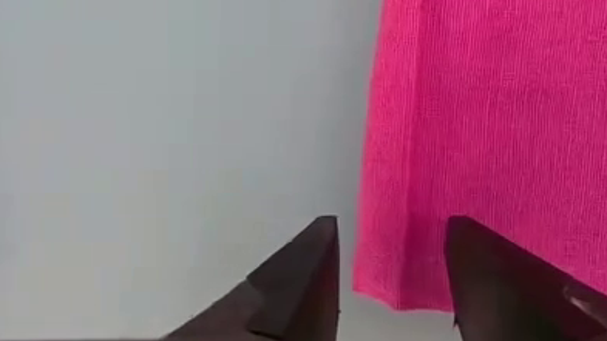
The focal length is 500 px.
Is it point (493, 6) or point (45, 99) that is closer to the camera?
point (493, 6)

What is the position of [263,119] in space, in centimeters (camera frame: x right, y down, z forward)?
(-1.1, -1.5, 14.3)

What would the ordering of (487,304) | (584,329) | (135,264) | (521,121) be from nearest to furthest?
(584,329) < (487,304) < (521,121) < (135,264)

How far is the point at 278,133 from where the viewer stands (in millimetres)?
141

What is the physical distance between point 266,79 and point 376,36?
0.033 m

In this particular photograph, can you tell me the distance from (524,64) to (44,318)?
16.6 centimetres

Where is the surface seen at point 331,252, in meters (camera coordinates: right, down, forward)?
(0.005, 0.015, 0.090)

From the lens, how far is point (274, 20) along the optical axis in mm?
141

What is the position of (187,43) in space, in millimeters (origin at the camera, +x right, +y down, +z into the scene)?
(-34, -38, 151)

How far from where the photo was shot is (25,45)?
17.0cm

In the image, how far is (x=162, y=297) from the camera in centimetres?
15.8

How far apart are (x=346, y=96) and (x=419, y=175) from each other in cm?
2.9

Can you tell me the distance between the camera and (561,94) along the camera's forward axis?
0.113m

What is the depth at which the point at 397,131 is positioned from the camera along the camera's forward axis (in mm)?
123

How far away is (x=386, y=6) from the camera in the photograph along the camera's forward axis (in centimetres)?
12.3

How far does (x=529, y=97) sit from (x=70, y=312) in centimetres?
15.4

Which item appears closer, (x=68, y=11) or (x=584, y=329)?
(x=584, y=329)

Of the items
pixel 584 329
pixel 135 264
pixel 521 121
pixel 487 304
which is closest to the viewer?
pixel 584 329

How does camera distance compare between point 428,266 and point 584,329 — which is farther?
point 428,266

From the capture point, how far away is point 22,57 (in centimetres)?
17.1

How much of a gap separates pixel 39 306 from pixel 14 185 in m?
0.041

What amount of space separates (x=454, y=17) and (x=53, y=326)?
15.7cm

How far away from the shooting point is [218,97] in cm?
14.8
